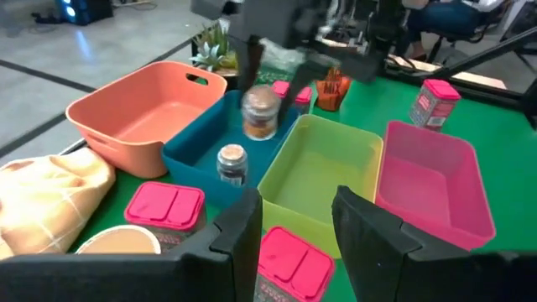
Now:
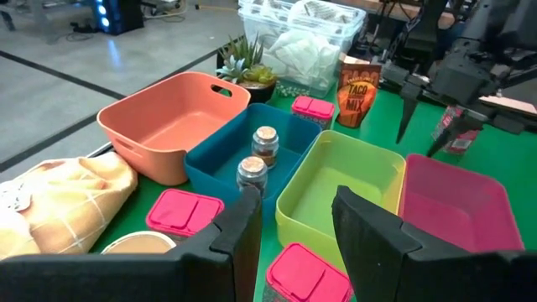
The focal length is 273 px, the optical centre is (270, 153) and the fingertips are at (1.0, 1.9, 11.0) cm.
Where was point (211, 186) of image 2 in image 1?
[191, 176]
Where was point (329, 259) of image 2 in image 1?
[310, 240]
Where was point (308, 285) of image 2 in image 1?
[290, 266]
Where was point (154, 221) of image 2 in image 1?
[133, 214]
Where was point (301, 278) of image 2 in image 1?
[284, 260]
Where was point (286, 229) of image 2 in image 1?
[268, 214]
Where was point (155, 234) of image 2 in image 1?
[134, 228]
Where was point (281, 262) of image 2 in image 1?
[264, 246]
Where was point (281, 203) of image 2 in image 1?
[262, 189]
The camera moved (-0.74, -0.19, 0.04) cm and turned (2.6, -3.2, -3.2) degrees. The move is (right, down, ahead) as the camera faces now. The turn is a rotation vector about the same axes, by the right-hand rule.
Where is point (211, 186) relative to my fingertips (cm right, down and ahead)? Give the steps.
Same point in image 1: (191, 176)
Lens distortion: small
Without the rotation = (191, 176) rotated by (-2.6, 3.2, 3.2) degrees = (205, 184)
Disparity in x = 205 - 211 = -6 px, too small to triangulate
Depth by eye ≈ 34.0 cm
Right of the camera ≈ -7.5 cm
Down from the camera ≈ 4.1 cm
Offset = (right, down, depth) - fingertips = (-7.5, 4.1, 34.0) - (1.0, 1.9, 11.0) = (-8.5, 2.2, 23.0) cm
Between the fingers? no
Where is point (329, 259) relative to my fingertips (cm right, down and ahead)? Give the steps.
Same point in image 1: (310, 240)
Lens distortion: small
Without the rotation = (310, 240) rotated by (-2.6, 3.2, 3.2) degrees = (321, 257)
Disparity in x = 321 - 329 = -8 px, too small to triangulate
Depth by eye ≈ 30.7 cm
Right of the camera = (x - centre x) × depth / focal length = (329 - 270) × 30.7 / 273 = 6.6 cm
Down from the camera = (y - centre y) × depth / focal length = (259 - 153) × 30.7 / 273 = 11.9 cm
Offset = (right, down, depth) - fingertips = (6.6, 11.9, 30.7) - (1.0, 1.9, 11.0) = (5.6, 10.0, 19.7) cm
Between the fingers? no
